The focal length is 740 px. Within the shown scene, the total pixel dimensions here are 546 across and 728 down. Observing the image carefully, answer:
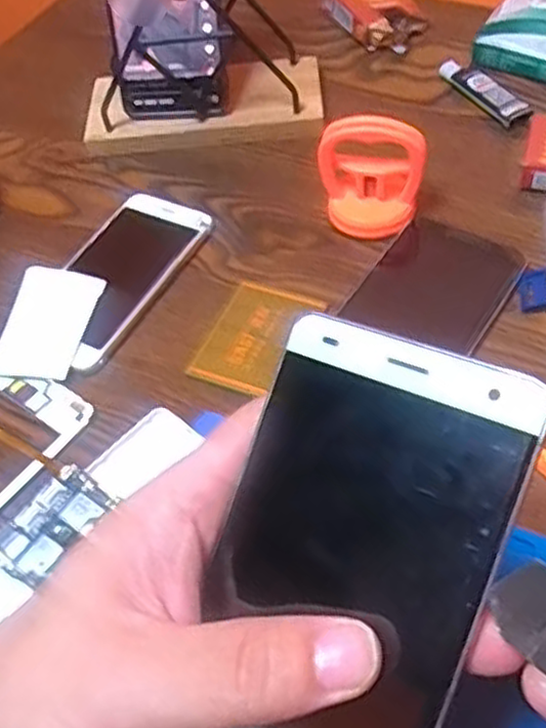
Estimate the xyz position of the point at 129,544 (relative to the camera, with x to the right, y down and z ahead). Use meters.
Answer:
(-0.037, 0.047, 0.193)

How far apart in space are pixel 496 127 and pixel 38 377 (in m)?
0.349

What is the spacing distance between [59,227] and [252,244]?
130 millimetres

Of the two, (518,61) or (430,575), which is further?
(518,61)

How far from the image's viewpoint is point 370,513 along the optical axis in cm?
18.1

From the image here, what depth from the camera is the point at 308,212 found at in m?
0.484

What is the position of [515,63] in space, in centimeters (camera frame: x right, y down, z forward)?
(17.8, -22.0, 54.0)

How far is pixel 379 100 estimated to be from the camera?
0.559 meters

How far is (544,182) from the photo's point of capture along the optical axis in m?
0.462

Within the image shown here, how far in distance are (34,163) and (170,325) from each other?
0.201 meters

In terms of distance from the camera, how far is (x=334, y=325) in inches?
7.57

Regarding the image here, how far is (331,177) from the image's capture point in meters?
0.457

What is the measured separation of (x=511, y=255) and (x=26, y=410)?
0.944ft

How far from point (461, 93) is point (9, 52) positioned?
398 millimetres

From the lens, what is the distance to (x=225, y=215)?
0.488 m

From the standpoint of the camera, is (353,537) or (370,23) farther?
(370,23)

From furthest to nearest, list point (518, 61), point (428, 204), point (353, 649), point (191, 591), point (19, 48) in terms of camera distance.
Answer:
1. point (19, 48)
2. point (518, 61)
3. point (428, 204)
4. point (191, 591)
5. point (353, 649)

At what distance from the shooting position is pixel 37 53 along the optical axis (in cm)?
69.0

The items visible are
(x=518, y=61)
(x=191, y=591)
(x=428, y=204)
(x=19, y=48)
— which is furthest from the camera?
(x=19, y=48)

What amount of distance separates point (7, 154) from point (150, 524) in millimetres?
448

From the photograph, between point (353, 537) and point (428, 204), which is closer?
point (353, 537)

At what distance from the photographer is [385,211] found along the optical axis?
0.456 m

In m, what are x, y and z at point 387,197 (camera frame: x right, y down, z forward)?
(0.071, -0.103, 0.456)
